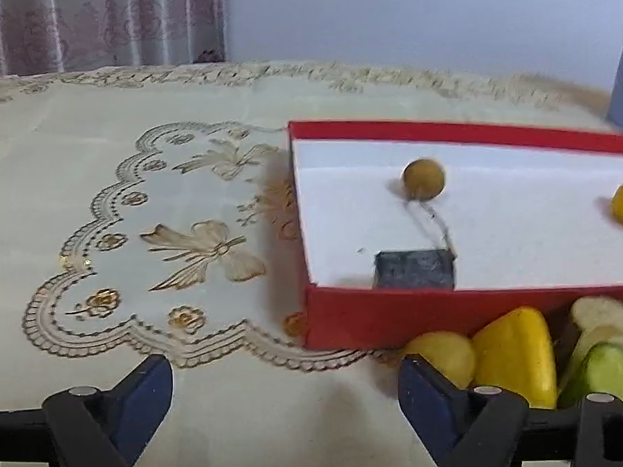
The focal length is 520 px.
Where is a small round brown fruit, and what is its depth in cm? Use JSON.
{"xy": [424, 179], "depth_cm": 31.0}
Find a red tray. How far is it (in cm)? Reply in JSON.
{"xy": [475, 302], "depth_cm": 19.5}
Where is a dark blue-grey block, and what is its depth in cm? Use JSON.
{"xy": [413, 269], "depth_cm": 20.7}
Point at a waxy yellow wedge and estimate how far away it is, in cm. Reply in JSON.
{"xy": [516, 358], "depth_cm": 17.5}
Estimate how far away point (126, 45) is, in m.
1.09
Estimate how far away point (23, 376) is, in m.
0.20
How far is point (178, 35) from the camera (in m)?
1.24
